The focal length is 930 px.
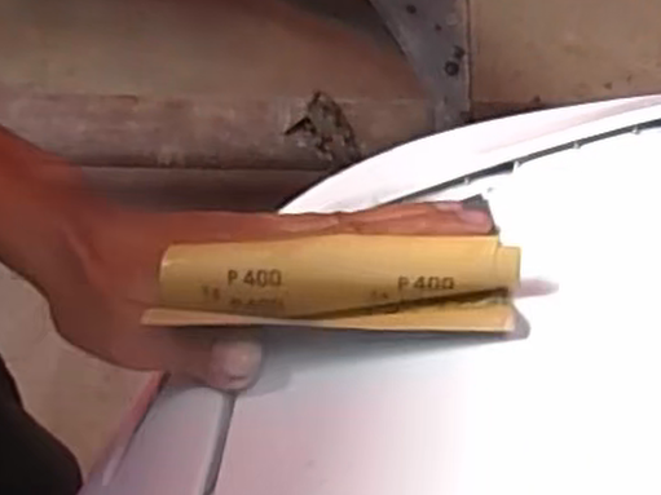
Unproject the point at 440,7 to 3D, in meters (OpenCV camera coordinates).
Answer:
(0.151, -0.330, 1.296)

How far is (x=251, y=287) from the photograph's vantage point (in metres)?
0.380

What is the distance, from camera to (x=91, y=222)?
423 mm

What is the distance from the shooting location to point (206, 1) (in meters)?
1.928

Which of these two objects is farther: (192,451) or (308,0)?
(308,0)

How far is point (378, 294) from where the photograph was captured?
0.372 meters

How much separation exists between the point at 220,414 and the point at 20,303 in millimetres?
1290

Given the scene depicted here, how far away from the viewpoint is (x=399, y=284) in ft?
1.208

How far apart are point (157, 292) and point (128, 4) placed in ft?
5.428

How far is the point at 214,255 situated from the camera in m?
0.386

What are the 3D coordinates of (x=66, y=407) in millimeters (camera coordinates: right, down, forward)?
(-438, 267, 1538)

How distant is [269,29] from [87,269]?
1563 mm

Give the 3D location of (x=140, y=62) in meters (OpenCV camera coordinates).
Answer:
(-0.386, -0.374, 1.909)

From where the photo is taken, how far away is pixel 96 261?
0.402 metres

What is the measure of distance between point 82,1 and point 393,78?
2.172ft

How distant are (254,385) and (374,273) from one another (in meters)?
0.065

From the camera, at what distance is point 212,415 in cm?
37.3

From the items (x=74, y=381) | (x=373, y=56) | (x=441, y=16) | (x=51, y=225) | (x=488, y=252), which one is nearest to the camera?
(x=488, y=252)

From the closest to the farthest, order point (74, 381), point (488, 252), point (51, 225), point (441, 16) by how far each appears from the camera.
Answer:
point (488, 252)
point (51, 225)
point (441, 16)
point (74, 381)

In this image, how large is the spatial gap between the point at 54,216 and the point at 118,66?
156.7cm

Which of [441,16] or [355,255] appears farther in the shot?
[441,16]

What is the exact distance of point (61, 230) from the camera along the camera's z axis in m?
0.411

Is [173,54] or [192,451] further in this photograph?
[173,54]
